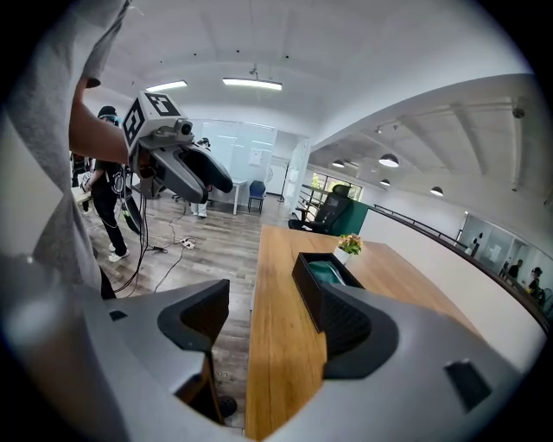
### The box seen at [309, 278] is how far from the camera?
The camera is 0.31 m from the box seen at [309, 278].

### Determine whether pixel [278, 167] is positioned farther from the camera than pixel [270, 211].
yes

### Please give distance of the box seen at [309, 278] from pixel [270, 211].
Looks like 3.65 m.

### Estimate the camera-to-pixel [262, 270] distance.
Looks like 0.41 m.

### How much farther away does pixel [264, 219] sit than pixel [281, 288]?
2.82 m, approximately.

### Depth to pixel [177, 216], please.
It's about 2.23 m away.

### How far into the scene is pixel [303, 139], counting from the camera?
Roughly 3.80 m from the viewpoint.

